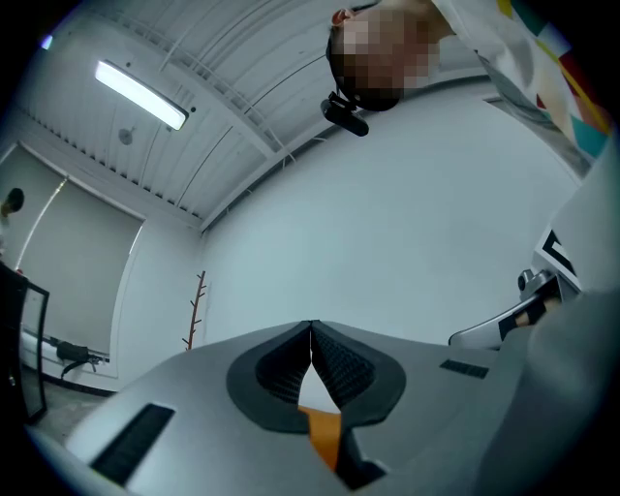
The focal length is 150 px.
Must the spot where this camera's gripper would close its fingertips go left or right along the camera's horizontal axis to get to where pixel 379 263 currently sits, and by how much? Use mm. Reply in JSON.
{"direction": "right", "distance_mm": 319}

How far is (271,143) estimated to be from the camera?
1.387m

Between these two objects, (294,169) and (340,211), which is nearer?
(340,211)

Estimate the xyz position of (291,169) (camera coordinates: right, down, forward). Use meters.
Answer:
(-0.208, -0.864, 1.464)

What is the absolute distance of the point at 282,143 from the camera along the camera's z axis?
56.19 inches

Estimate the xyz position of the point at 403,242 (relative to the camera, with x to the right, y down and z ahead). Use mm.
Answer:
(439, -27, 620)

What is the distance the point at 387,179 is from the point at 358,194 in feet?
0.663

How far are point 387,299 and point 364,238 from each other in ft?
1.071

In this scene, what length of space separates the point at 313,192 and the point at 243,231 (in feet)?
2.916

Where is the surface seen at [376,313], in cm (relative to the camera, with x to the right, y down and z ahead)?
(28.8, 28.4, 57.6)

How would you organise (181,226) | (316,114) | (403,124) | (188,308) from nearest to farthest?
(403,124), (316,114), (188,308), (181,226)

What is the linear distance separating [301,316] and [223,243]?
1494 millimetres

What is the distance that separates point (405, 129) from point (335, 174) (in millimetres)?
699

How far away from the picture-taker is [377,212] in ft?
2.465

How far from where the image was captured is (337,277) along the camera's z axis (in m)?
0.745

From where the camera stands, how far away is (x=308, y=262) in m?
0.882

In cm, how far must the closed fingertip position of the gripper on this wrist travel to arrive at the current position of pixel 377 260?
63.7

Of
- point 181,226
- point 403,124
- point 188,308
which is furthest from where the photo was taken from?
point 181,226

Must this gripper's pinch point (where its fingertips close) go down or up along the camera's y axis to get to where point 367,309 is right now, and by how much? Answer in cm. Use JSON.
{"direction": "down", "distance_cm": 22.1}

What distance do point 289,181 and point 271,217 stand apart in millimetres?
418

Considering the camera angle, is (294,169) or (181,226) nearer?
(294,169)

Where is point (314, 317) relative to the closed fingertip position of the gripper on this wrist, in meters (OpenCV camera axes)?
(0.013, 0.309, 0.615)

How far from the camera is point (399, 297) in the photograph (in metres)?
0.548

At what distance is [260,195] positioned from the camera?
1621 millimetres

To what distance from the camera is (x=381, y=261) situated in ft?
2.137

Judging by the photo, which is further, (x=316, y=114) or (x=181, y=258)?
(x=181, y=258)

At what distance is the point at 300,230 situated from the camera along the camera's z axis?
102.4cm
